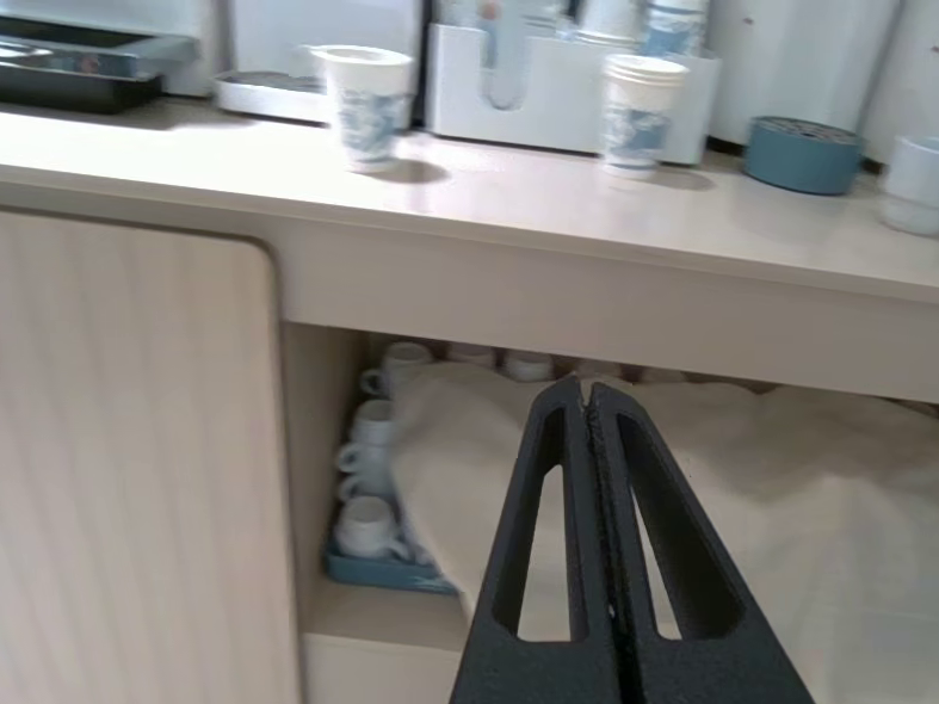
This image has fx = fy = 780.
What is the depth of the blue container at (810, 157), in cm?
76.6
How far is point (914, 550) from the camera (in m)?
0.884
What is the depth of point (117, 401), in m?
0.685
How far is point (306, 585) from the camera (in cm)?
85.8
